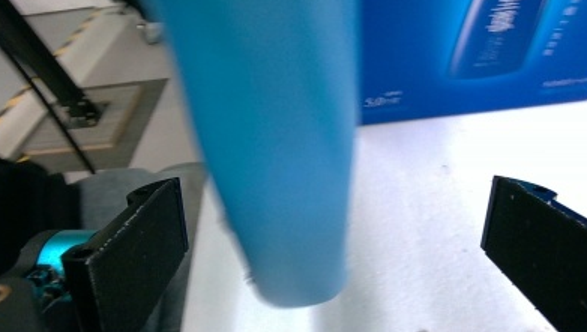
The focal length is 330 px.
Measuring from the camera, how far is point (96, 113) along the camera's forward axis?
1.628m

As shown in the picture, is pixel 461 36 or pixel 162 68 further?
pixel 162 68

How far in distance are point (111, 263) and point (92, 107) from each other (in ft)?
6.224

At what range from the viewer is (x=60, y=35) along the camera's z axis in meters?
2.381

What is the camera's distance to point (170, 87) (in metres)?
1.687

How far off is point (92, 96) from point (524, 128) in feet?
6.384

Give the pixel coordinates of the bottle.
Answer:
(272, 140)

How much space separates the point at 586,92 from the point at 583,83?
0.014 meters

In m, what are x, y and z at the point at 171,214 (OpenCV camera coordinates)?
(-0.035, 0.014, 0.093)

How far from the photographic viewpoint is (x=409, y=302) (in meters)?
0.218

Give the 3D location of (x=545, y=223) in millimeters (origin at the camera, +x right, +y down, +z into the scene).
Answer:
(58, 13, 73)

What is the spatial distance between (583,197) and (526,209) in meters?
0.241

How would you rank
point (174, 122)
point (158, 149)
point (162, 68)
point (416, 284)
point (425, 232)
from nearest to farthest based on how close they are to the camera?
1. point (416, 284)
2. point (425, 232)
3. point (158, 149)
4. point (174, 122)
5. point (162, 68)

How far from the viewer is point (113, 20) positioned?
2.434 m

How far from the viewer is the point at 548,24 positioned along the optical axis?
25.5cm

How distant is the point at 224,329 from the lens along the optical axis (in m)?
0.223

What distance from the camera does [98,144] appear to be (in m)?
1.458

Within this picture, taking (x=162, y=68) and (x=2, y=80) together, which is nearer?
(x=162, y=68)
